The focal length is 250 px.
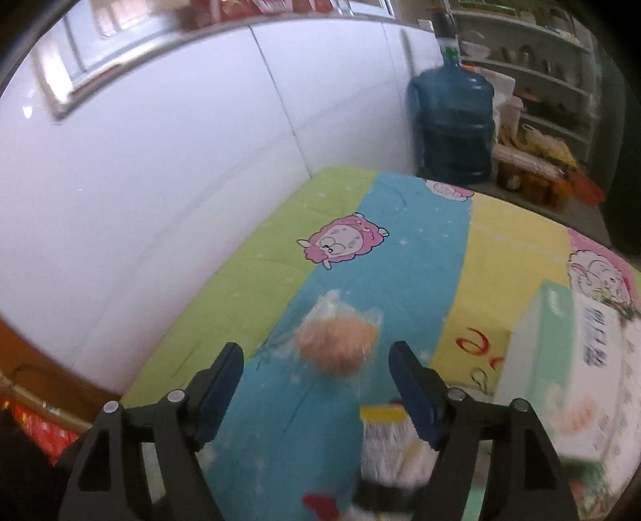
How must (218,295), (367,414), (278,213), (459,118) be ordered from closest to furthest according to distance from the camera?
(367,414) < (218,295) < (278,213) < (459,118)

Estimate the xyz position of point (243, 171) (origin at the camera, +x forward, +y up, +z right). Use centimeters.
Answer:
(28.2, 13.8, -9.4)

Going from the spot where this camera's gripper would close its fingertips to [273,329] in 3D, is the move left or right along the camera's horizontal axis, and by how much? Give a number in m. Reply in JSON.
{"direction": "left", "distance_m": 0.039}

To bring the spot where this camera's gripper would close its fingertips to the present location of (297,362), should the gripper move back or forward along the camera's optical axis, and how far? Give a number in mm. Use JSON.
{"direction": "forward", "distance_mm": 51}

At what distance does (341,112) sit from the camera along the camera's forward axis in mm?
377

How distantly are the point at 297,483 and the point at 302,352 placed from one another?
94mm

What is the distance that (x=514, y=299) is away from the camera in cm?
15.1

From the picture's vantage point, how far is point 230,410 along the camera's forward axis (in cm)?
16.8

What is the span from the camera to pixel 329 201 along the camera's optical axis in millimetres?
296

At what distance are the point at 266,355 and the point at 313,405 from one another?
5.9 centimetres

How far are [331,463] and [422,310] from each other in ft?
0.420

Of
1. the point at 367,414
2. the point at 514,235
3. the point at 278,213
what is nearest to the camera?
the point at 367,414

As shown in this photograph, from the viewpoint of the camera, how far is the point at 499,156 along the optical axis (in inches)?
22.16

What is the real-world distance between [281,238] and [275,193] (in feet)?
0.323

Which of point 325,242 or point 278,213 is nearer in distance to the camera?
point 325,242

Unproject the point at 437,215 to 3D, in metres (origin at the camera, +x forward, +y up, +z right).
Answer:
(0.229, 0.068, 0.125)

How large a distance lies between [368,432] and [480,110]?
0.837m

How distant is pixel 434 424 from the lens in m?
0.061

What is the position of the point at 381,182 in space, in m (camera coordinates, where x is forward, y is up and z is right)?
(0.291, 0.126, 0.082)

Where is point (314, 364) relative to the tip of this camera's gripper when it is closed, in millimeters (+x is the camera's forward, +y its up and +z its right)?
(18, -16, -3)

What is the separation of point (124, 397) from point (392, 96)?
0.807 metres

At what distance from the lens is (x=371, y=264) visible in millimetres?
216

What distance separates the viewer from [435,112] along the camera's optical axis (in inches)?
22.33

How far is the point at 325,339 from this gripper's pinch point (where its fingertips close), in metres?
0.015

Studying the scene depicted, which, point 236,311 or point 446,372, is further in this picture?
point 236,311

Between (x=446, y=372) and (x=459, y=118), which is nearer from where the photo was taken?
(x=446, y=372)

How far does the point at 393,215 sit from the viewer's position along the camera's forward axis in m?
0.247
